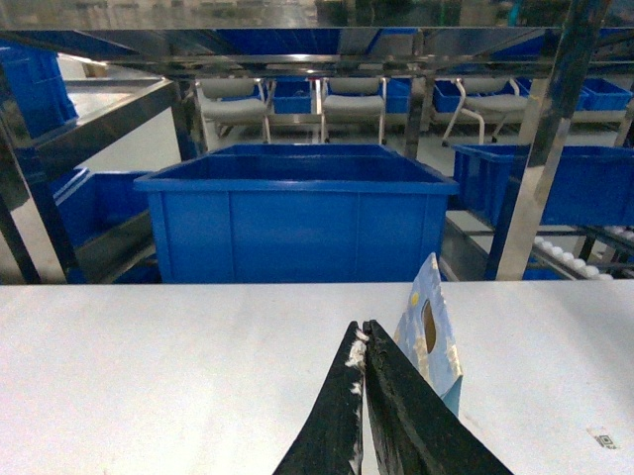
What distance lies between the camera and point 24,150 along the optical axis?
1.593 ft

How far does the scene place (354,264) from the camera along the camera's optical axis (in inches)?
24.21

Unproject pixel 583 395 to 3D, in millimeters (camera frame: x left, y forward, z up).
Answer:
(-258, 391, -148)

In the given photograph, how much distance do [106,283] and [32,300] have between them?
0.166m

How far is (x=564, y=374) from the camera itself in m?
0.414

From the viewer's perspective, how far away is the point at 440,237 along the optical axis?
605 mm

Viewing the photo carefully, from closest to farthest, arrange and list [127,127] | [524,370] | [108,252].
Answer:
[524,370] < [108,252] < [127,127]

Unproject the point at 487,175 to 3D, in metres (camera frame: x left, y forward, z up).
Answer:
(-0.405, 0.980, 0.177)

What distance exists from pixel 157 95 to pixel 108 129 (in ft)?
0.889

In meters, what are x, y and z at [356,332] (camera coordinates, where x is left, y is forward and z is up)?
(-0.007, 0.093, -0.020)

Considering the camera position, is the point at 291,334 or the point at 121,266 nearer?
the point at 291,334

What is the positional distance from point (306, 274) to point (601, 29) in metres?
0.463

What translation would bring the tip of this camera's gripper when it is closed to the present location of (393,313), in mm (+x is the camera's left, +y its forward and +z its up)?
(-78, 398, -61)

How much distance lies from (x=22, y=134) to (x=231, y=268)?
1.027 feet

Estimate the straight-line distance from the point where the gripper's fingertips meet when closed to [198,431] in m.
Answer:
0.322

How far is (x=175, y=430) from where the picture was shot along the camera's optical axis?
0.360 m

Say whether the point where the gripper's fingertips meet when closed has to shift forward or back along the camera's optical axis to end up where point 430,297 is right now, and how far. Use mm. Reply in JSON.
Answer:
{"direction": "forward", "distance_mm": 201}

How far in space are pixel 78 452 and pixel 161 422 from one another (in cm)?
6.8

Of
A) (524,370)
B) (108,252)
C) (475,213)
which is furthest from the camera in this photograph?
(475,213)

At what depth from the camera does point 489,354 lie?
43.9cm

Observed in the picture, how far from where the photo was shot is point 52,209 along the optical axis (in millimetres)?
532

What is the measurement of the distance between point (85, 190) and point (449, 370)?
1.403 m

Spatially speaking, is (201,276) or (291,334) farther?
(201,276)

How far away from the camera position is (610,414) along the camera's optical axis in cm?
37.3

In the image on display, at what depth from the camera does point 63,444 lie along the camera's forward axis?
34.7cm

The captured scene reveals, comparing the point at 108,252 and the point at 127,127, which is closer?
the point at 108,252

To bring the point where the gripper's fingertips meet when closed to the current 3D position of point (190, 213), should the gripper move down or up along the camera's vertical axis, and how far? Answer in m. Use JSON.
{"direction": "up", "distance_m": 0.072}
